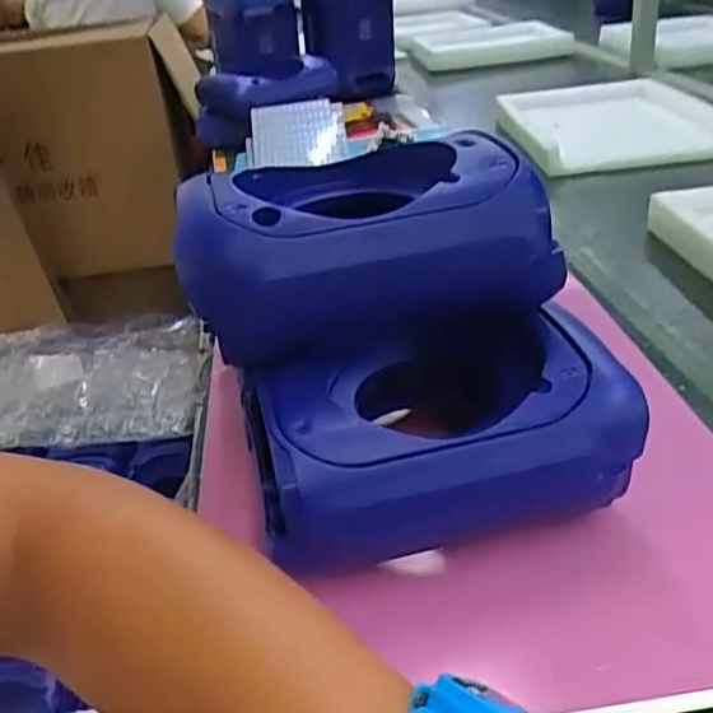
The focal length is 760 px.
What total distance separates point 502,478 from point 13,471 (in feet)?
0.828

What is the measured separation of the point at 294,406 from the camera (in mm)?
453

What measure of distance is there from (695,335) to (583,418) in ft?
1.063

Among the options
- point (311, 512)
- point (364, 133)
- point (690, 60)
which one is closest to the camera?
point (311, 512)

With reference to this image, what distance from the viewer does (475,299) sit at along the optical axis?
490 mm

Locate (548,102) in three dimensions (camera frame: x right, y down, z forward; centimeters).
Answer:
(38.8, -51.4, 153.0)

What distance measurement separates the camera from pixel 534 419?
17.03 inches

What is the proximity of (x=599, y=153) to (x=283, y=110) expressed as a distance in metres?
0.659

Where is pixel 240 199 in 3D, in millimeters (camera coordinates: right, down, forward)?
(-71, -96, 462)

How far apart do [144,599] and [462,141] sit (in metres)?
0.372

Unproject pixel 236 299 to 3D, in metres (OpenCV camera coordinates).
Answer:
(-0.071, -0.033, 0.446)

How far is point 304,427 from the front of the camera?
0.430m

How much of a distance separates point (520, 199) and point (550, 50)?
7.442ft

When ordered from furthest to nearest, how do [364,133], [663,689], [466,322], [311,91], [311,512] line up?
[311,91] → [364,133] → [466,322] → [311,512] → [663,689]

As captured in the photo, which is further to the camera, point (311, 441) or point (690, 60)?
point (690, 60)

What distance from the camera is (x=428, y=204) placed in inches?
17.78

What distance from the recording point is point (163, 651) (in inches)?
10.49

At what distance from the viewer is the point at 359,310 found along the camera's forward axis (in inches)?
18.82

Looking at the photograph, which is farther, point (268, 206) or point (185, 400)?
point (185, 400)

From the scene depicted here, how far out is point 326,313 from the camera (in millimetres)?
469

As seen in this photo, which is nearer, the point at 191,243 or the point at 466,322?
the point at 191,243

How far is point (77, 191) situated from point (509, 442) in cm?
169.2

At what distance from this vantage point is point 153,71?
6.224 ft
